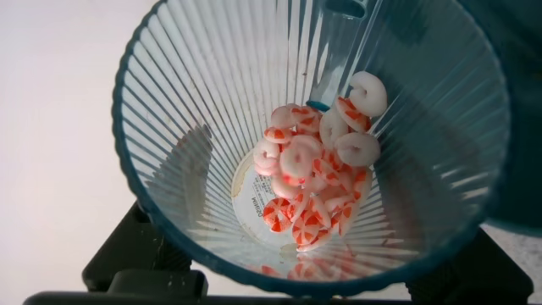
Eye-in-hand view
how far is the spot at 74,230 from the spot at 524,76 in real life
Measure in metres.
~0.385 meters.
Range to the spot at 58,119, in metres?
~0.261 meters.
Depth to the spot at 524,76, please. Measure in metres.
~0.154 meters.
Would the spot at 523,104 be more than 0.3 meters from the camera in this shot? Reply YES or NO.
NO.
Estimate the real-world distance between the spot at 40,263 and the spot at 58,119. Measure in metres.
~0.162 meters.
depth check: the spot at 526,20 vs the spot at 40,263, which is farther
The spot at 40,263.
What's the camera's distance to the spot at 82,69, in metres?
~0.249 meters.
